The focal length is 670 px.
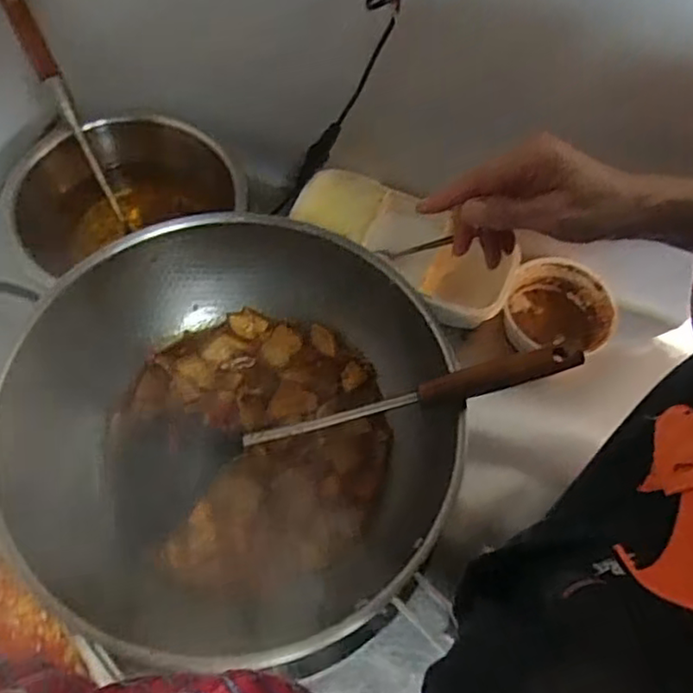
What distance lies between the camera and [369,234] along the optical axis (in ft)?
2.35

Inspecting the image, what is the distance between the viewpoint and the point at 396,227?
720 millimetres

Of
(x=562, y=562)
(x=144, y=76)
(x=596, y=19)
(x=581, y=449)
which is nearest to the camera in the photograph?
(x=562, y=562)

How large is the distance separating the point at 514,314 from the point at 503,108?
0.789 ft

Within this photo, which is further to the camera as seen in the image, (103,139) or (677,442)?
(103,139)

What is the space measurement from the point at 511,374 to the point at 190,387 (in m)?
0.26

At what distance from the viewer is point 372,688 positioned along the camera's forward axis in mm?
564

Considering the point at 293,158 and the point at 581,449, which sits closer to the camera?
the point at 293,158

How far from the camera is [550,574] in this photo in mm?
279

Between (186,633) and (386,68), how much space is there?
1.542ft

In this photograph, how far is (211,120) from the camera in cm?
76.5

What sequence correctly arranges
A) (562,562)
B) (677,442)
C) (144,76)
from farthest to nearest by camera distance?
(144,76) → (562,562) → (677,442)

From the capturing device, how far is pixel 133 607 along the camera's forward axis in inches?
18.12

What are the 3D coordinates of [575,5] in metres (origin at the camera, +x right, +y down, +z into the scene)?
(0.169, -0.252, 0.494)

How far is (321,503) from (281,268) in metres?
0.20

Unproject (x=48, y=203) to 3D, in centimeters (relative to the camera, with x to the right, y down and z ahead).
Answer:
(-31.2, -15.0, 69.8)

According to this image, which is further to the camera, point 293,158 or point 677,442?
point 293,158

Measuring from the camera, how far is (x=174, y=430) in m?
0.52

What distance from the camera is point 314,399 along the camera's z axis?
21.75 inches

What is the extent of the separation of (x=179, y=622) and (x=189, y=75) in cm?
53.6

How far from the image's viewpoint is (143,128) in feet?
2.33

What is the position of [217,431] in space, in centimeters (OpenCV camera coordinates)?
(-10.3, 6.7, 52.8)

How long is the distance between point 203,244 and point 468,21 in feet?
0.89
